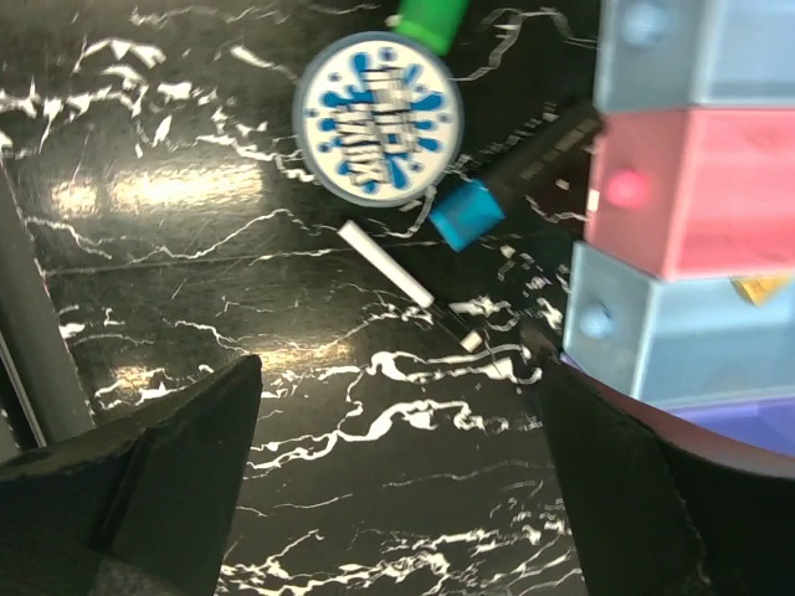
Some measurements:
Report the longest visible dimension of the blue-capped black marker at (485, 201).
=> 4.1 inches
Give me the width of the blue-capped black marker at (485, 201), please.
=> 1.0 inches
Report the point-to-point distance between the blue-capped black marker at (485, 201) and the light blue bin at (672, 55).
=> 4.1 inches
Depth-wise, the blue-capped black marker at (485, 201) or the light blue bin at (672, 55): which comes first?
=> The light blue bin
